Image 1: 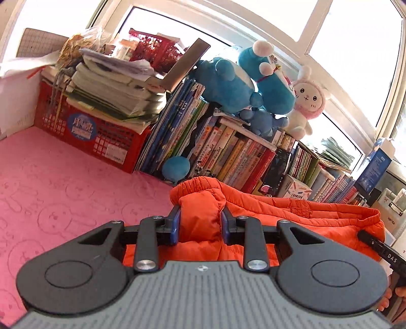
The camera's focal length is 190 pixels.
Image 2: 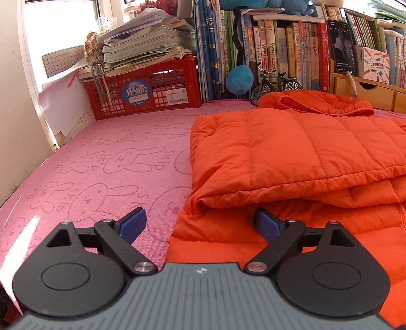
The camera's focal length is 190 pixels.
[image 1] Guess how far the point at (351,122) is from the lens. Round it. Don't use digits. seventy centimetres
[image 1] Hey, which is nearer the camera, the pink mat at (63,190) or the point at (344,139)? the pink mat at (63,190)
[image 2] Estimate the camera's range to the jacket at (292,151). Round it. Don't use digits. sixteen centimetres
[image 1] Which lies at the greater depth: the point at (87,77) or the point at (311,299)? the point at (87,77)
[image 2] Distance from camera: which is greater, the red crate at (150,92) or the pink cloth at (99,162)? the red crate
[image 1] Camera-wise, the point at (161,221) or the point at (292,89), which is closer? the point at (161,221)
